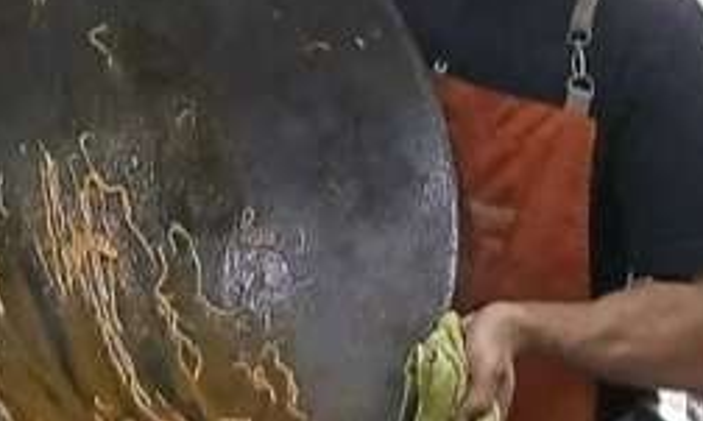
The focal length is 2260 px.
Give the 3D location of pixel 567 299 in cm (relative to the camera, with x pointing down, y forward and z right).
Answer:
(10, 254, 24)

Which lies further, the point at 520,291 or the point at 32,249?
the point at 520,291

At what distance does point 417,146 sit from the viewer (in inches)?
87.7

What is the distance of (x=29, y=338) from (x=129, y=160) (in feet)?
0.69

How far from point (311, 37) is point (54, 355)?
0.40m

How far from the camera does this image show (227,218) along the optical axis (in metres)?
2.20

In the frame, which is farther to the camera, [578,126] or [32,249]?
[578,126]

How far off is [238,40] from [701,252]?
656mm

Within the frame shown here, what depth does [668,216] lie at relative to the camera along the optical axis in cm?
255

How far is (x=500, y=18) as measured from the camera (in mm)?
2525

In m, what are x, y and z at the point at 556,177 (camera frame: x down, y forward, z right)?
(-0.04, 2.52, 0.23)

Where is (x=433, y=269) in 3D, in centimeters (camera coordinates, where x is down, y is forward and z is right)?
(6, 219, 8)

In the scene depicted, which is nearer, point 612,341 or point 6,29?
point 6,29

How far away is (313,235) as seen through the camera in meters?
2.18

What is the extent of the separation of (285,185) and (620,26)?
21.6 inches

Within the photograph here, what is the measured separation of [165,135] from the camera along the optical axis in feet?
7.20

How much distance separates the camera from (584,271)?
2558mm

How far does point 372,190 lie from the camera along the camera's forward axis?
220 centimetres

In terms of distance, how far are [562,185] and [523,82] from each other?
0.12 m

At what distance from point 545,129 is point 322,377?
0.50 meters

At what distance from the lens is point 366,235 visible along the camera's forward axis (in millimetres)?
2187
